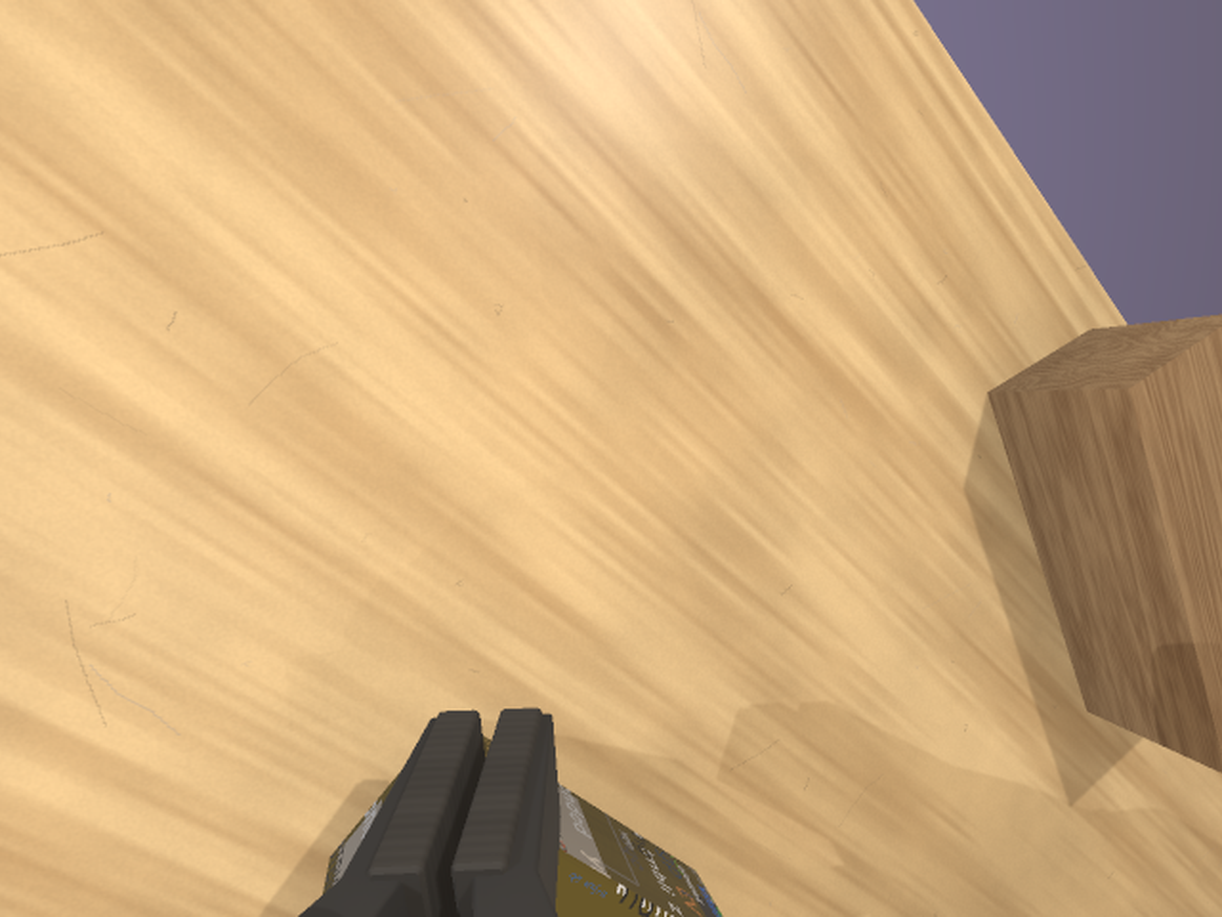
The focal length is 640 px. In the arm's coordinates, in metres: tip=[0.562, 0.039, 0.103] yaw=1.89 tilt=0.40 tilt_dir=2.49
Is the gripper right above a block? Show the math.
Block: pixel (1163, 532)
Where the gripper would land: (476, 670)
Offset right in the picture ≈ 0.166 m
Offset up in the picture ≈ 0.023 m
Picture right, in the arm's axes = (cos(yaw), sin(yaw)) = (cos(1.89), sin(1.89)) = (-0.314, 0.949)
Picture up, in the arm's axes = (-sin(yaw), cos(yaw)) = (-0.949, -0.314)
Move = offset right × picture right + offset up × picture up = 0.166 × (-0.314, 0.949) + 0.023 × (-0.949, -0.314) = (-0.074, 0.150) m
Goal = tip + move = (0.562, 0.039) + (-0.074, 0.150) = (0.488, 0.189) m
Distance to move = √((-0.074)² + 0.150²) = 0.167 m
Lined up (within 0.02 m)? 0.167 ≥ 0.02, so no
